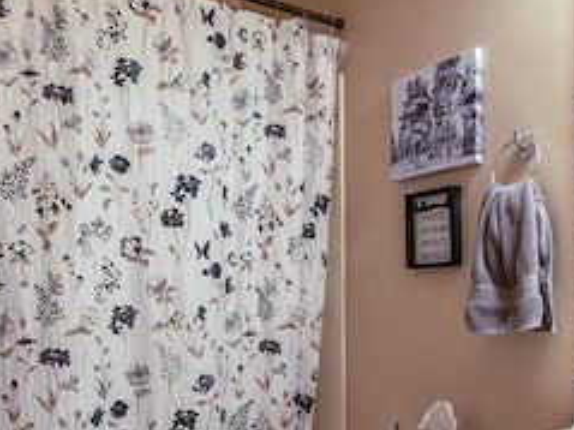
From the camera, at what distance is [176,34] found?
2.03 m

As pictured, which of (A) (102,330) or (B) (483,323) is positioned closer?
(B) (483,323)

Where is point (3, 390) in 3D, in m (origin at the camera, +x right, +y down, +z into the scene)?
(-0.62, 0.41, 1.78)

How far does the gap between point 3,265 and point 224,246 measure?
0.51 meters

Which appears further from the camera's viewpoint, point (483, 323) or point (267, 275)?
point (267, 275)

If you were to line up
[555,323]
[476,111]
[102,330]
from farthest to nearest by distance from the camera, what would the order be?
[102,330], [476,111], [555,323]

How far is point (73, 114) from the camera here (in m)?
1.90

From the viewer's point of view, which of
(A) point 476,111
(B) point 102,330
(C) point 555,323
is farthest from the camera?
(B) point 102,330

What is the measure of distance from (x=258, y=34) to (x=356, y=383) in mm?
1021

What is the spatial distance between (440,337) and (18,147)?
1.07 m

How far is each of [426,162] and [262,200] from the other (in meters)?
0.54

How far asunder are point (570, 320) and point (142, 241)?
110 cm

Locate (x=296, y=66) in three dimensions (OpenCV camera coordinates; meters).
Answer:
(0.05, -0.42, 2.14)

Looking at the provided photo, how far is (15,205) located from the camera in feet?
6.01

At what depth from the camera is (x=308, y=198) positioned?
2.13 m

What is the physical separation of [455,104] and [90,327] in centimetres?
103

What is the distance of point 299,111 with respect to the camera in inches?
84.1

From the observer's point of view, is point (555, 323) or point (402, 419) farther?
point (402, 419)

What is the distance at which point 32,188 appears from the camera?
1851mm

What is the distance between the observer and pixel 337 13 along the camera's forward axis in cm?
224

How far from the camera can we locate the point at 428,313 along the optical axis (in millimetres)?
1729

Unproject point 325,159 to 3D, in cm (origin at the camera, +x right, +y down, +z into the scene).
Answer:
(13, -16, 216)

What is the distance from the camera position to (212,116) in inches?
80.3
